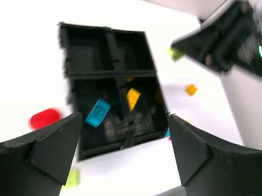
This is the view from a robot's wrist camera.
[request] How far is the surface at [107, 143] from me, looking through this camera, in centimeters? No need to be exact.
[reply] about 38 centimeters
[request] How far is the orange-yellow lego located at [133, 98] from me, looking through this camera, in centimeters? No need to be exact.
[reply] about 46 centimeters
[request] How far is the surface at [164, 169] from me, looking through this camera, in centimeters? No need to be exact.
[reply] about 46 centimeters
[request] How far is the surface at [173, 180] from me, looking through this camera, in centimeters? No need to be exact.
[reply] about 46 centimeters
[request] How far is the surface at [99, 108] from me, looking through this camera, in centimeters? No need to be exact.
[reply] about 38 centimeters
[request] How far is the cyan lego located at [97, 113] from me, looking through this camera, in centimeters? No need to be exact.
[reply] about 38 centimeters
